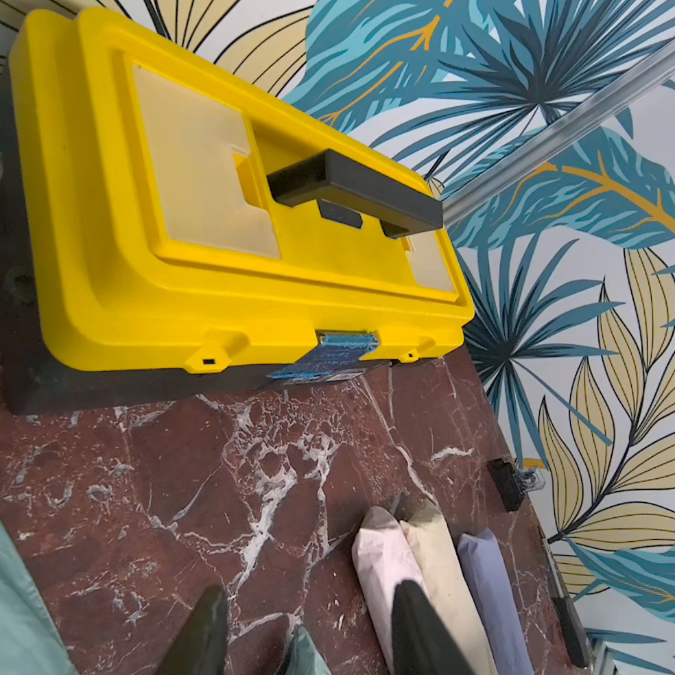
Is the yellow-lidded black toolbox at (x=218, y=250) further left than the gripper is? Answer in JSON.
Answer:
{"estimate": true}
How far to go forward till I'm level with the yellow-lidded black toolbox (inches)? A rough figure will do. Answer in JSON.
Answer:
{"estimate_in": 6}
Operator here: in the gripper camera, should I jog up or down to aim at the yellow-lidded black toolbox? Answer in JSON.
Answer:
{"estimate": "up"}
